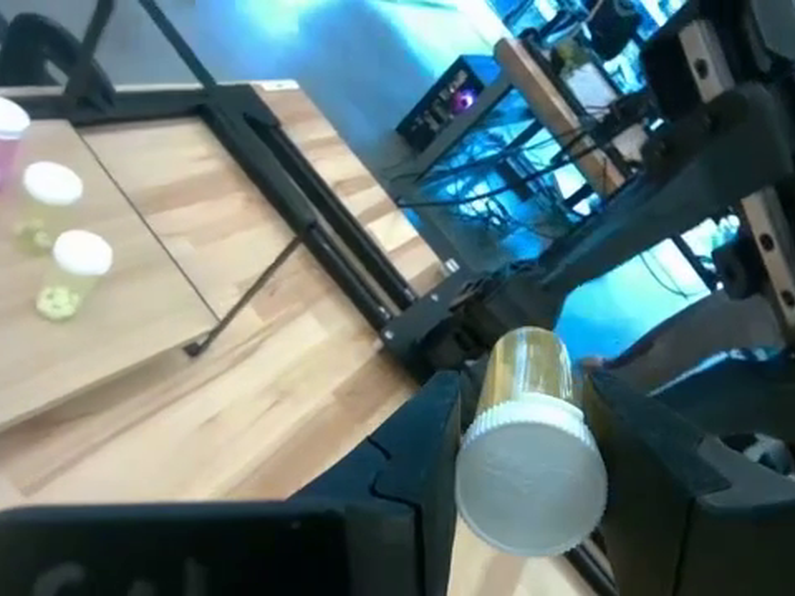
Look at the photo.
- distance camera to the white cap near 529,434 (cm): 8
